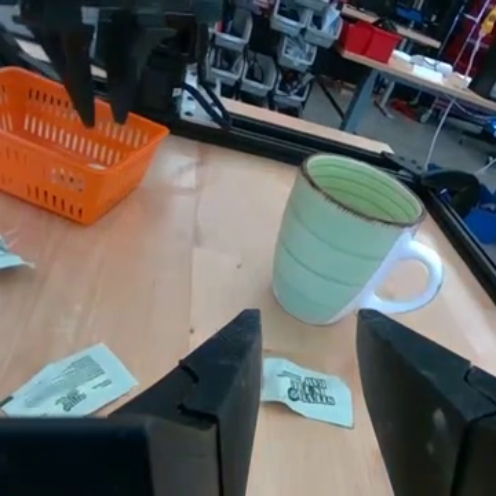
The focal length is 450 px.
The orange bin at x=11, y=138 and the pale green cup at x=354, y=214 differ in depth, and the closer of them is the pale green cup.
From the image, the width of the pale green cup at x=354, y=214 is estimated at 10.7 centimetres.
